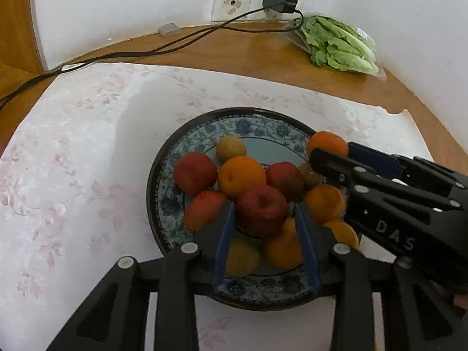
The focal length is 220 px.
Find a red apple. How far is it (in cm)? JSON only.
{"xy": [262, 211], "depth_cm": 10.8}
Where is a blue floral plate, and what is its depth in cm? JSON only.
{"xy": [202, 137], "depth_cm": 18.5}
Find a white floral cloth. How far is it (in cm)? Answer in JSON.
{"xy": [79, 158], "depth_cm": 14.3}
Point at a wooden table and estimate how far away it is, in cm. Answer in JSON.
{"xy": [273, 52], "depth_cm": 35.9}
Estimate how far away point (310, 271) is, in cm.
7.5
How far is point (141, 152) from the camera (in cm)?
17.0
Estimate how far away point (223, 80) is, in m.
0.27
